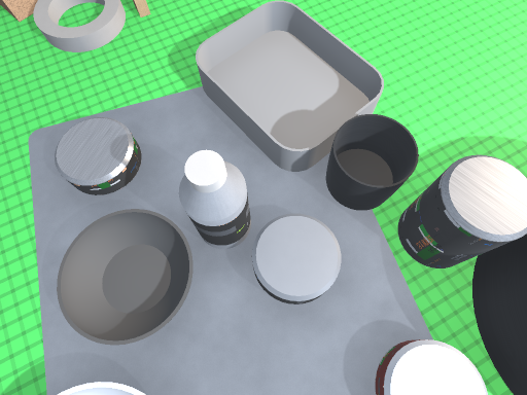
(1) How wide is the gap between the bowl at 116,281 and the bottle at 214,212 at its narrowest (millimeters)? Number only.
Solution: 13
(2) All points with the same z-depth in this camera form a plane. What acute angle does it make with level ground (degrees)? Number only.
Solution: 23
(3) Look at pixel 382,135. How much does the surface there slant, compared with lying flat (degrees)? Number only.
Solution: 88
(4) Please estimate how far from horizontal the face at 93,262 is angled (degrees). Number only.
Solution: 42
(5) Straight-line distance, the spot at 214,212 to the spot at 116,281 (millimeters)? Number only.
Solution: 150
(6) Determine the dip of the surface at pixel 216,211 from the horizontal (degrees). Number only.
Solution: 59
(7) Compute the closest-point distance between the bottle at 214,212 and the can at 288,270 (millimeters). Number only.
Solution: 14
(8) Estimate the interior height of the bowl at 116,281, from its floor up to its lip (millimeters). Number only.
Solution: 30
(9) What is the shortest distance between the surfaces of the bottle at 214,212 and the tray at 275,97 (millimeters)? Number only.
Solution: 62
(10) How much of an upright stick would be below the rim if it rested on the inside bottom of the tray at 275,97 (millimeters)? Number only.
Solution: 44
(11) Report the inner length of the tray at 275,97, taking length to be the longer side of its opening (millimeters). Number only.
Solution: 187
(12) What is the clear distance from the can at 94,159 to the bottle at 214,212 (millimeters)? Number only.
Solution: 89
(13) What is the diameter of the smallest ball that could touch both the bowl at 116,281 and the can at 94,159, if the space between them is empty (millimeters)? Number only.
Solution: 39
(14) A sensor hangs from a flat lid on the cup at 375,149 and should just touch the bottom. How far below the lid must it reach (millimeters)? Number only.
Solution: 60
